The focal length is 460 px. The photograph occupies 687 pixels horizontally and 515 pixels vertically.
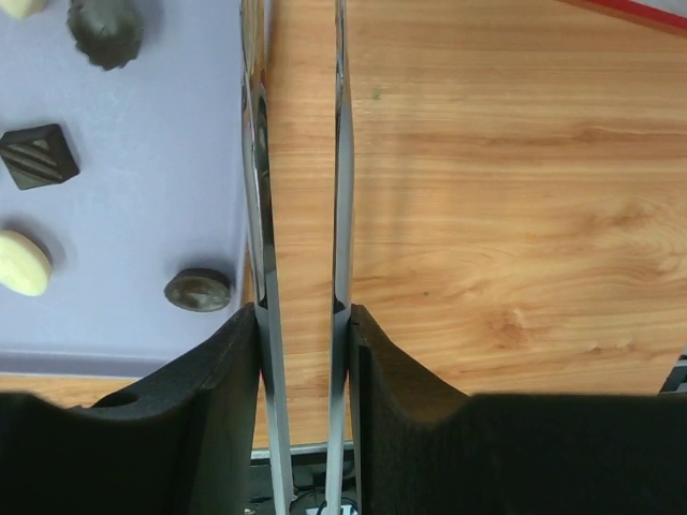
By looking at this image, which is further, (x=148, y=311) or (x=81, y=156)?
(x=148, y=311)

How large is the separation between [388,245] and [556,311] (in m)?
0.14

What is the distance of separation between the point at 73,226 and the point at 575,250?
30.5 centimetres

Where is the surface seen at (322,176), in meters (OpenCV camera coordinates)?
(-0.012, -0.044, 0.252)

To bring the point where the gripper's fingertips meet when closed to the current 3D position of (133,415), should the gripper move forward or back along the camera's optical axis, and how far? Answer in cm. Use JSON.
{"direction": "back", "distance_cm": 8.6}

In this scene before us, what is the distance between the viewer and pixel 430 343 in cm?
33.6

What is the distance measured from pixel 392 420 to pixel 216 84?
195 mm

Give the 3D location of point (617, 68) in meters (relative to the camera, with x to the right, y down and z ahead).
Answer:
(0.142, -0.098, 0.243)

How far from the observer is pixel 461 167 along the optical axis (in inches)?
10.31

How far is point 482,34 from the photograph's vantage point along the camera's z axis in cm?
22.4

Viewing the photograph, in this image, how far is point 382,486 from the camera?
0.08 metres

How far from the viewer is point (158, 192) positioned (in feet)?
0.79

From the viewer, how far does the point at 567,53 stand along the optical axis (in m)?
0.23

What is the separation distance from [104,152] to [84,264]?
0.07 meters

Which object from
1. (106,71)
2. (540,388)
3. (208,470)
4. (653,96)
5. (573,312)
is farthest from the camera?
(540,388)

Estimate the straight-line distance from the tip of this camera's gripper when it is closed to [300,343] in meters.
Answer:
0.17

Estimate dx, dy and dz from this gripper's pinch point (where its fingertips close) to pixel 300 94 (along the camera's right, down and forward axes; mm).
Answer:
(-9, -99, 78)

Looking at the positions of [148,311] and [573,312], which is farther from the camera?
[573,312]

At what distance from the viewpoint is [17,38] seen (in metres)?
0.19

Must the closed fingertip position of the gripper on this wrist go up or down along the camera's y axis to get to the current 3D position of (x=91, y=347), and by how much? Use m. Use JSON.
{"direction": "down", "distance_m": 0.039}

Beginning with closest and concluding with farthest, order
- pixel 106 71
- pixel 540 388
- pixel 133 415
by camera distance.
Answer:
pixel 133 415, pixel 106 71, pixel 540 388

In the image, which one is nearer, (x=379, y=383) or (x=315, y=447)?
(x=379, y=383)

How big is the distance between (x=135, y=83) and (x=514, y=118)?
0.19 meters

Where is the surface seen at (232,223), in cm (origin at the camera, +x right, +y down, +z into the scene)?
(-6.2, -1.9, 25.6)

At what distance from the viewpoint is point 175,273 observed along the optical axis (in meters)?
0.27

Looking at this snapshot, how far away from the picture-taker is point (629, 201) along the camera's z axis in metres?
0.29

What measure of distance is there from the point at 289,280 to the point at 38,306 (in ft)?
0.49
